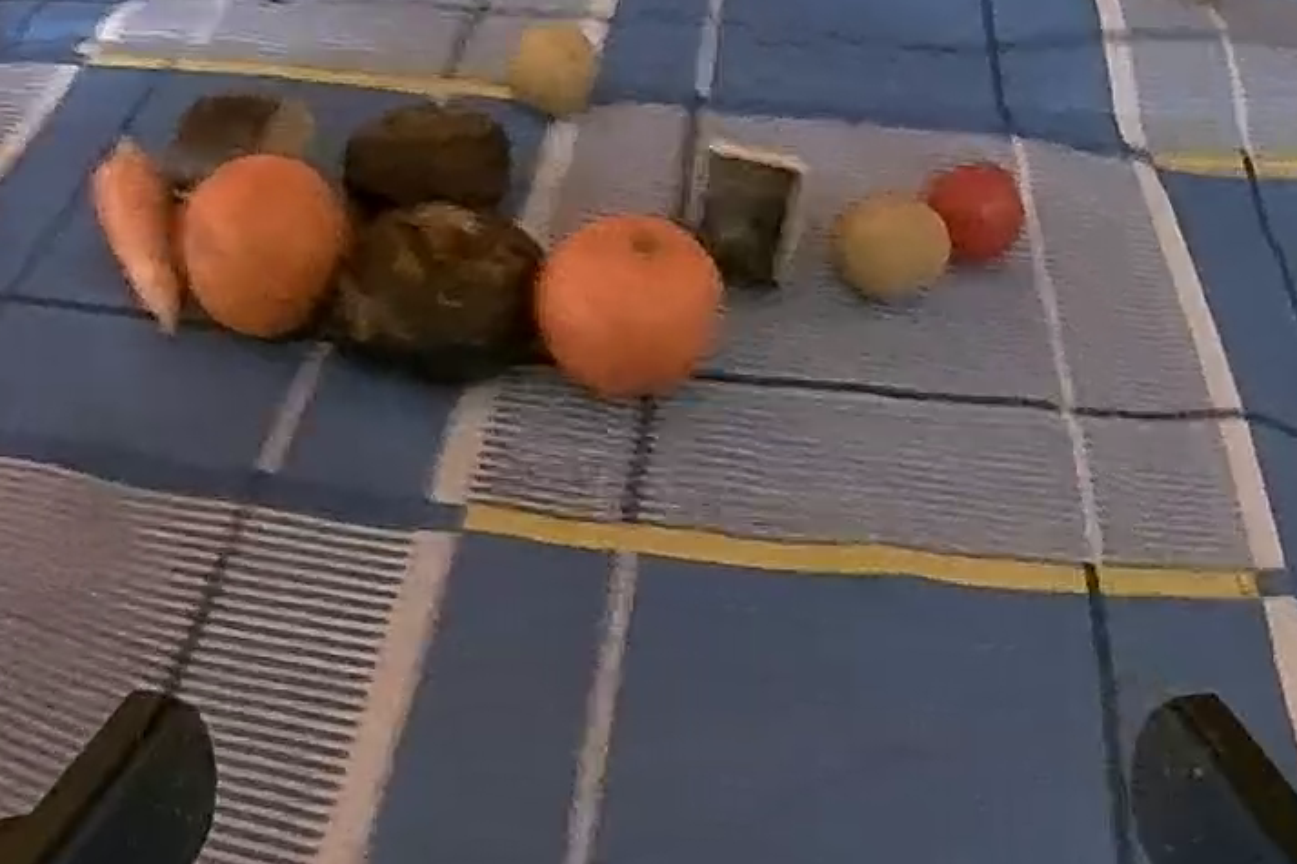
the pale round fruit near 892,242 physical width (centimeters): 2.7
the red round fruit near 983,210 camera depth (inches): 10.5
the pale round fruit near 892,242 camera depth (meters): 0.256
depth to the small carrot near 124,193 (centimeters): 26.4
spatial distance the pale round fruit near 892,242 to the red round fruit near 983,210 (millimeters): 30
